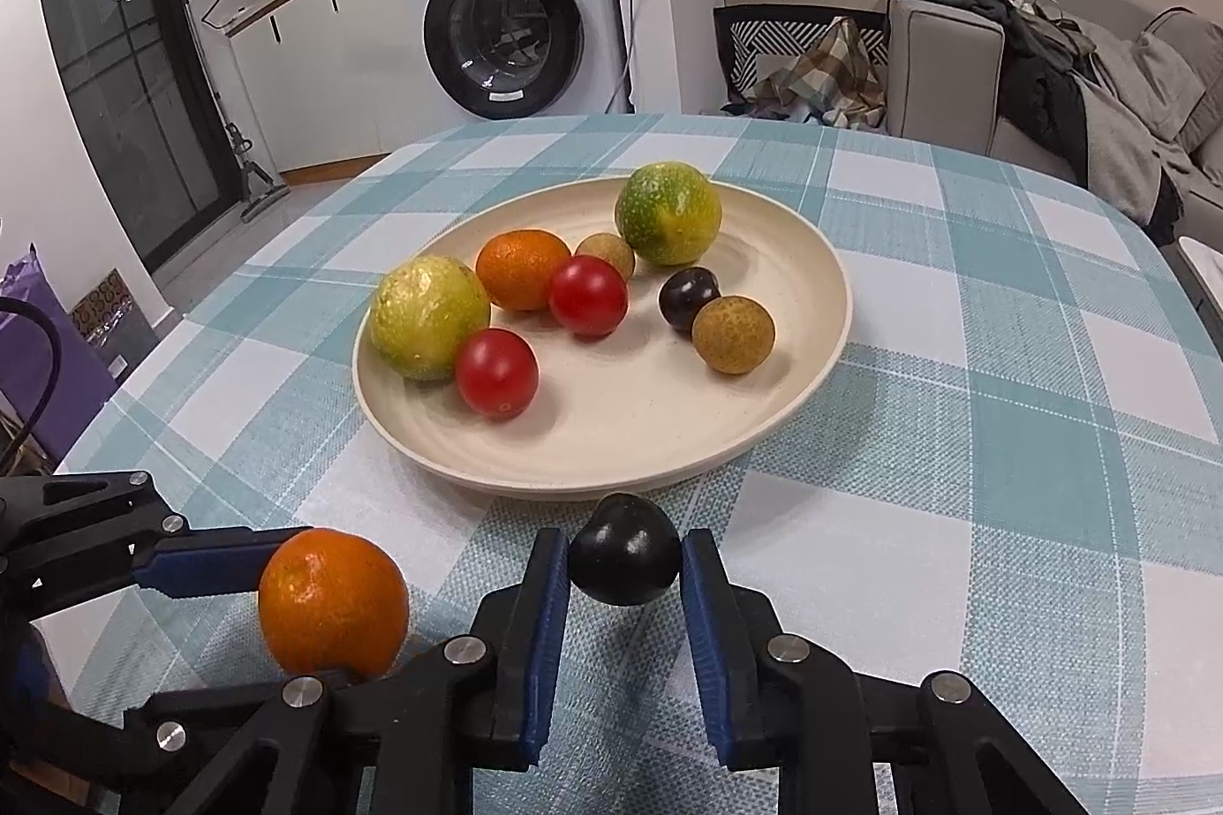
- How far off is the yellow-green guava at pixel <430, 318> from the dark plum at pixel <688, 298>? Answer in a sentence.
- As the crow flies, the dark plum at pixel <688, 298> to the yellow-green guava at pixel <430, 318> is 0.101 meters.
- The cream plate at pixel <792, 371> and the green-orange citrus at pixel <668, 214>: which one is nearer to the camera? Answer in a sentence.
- Of the cream plate at pixel <792, 371> and the green-orange citrus at pixel <668, 214>, the lower depth value goes to the cream plate.
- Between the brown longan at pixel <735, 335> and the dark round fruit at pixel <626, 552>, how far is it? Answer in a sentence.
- The brown longan at pixel <735, 335> lies at a distance from the dark round fruit at pixel <626, 552> of about 0.097 meters.
